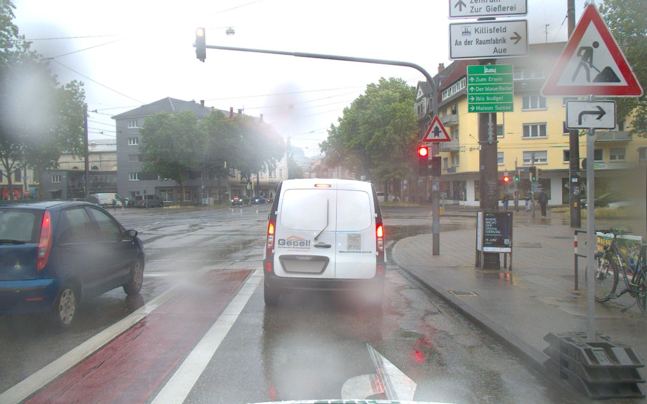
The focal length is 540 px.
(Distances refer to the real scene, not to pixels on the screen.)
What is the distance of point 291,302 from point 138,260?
286 centimetres

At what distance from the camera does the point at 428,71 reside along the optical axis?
12452 mm

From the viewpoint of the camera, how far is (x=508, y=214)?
1212 cm

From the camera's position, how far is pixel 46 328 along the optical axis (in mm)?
5864

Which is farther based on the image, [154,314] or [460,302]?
[460,302]

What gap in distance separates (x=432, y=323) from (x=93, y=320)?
4173 mm

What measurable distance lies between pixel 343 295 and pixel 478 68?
22.8 ft

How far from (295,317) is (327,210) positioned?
145cm

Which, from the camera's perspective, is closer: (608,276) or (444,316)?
(444,316)

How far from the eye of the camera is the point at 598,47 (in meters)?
4.40

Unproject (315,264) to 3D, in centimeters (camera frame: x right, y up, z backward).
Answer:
(-18, -85, -743)

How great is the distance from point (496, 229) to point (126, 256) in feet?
26.0

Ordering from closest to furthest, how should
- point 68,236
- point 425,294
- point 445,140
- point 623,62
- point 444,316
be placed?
point 623,62
point 68,236
point 444,316
point 425,294
point 445,140

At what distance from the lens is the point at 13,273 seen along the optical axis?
5872 mm

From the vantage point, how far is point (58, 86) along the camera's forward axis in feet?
244

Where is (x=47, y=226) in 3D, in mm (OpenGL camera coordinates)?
(-3201, -303, -6189)

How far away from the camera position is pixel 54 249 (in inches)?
239

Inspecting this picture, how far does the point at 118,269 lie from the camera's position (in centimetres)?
761

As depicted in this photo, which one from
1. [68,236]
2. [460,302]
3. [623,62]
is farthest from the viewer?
[460,302]

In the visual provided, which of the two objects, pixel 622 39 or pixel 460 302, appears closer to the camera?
pixel 622 39

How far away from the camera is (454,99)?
487 inches

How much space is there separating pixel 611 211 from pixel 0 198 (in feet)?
117

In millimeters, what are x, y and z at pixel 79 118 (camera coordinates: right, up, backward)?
(-35037, 10773, -76273)
